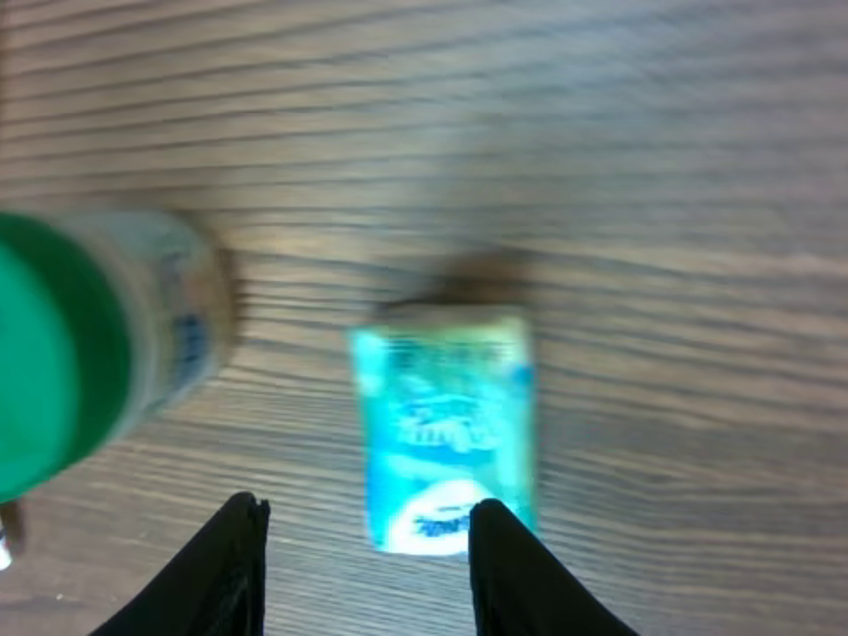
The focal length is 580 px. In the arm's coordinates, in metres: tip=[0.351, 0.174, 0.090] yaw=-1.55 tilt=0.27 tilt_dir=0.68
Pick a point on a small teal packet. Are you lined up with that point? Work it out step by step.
Small teal packet: pixel (442, 355)
Going straight down, the gripper lands at: (423, 391)
Offset right in the image ≈ 0.005 m
Offset up in the image ≈ 0.010 m
Image right, in the arm's axes = (cos(yaw), sin(yaw)) = (cos(-1.55), sin(-1.55)) = (0.021, -1.000)
Image up, in the arm's axes = (-sin(yaw), cos(yaw)) = (1.000, 0.021)
Move = offset right × image right + offset up × image up = 0.005 × (0.021, -1.000) + 0.010 × (1.000, 0.021) = (0.010, -0.005) m
New position = tip + move = (0.351, 0.174) + (0.010, -0.005) = (0.361, 0.169) m
Distance to move = √(0.010² + (-0.005)²) = 0.011 m
Lined up (within 0.02 m)? 0.011 < 0.02, so yes
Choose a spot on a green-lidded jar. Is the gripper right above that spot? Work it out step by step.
Green-lidded jar: pixel (25, 327)
Going straight down, the gripper lands at: (423, 391)
Offset right in the image ≈ -0.076 m
Offset up in the image ≈ 0.027 m
Image right, in the arm's axes = (cos(yaw), sin(yaw)) = (cos(-1.55), sin(-1.55)) = (0.021, -1.000)
Image up, in the arm's axes = (-sin(yaw), cos(yaw)) = (1.000, 0.021)
Move = offset right × image right + offset up × image up = -0.076 × (0.021, -1.000) + 0.027 × (1.000, 0.021) = (0.025, 0.077) m
New position = tip + move = (0.351, 0.174) + (0.025, 0.077) = (0.376, 0.251) m
Distance to move = √(0.025² + 0.077²) = 0.081 m
Lined up (within 0.02 m)? 0.081 ≥ 0.02, so no
